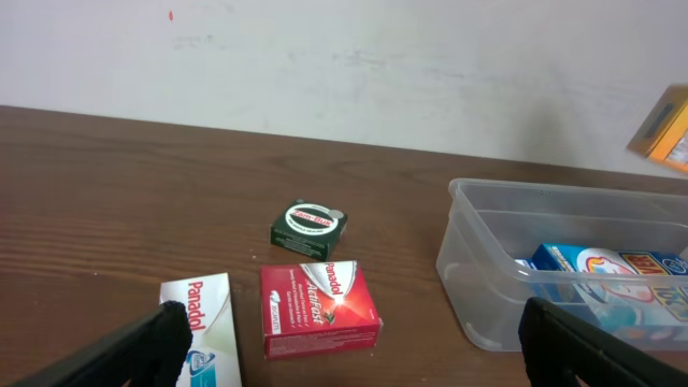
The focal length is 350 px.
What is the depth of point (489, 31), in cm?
53.8
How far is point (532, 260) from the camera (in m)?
0.39
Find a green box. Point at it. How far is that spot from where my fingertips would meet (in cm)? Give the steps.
Where the fingertips would meet: at (343, 318), depth ~ 9.5 cm
Green box: at (306, 229), depth ~ 35.8 cm
Ahead = object depth - fingertip depth = 35.8 - 9.5 = 26.3 cm
Right of the fingertips ~ -4.0 cm
Down from the fingertips ~ 0.2 cm
Total distance = sqrt(ahead**2 + right**2 + down**2) = sqrt(26.3**2 + (-4.0)**2 + 0.2**2) = 26.6 cm
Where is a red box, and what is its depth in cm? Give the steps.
Position in the image: (320, 318)
Edges: (263, 313), (374, 305)
Span in the image = sqrt((374 - 263)**2 + (313 - 305)**2) = 111 px
Physical span ~ 8.5 cm
Distance = focal length * physical span / span in the image = 350 * 8.5 / 111 = 26.8 cm
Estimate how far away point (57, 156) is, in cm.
45.5
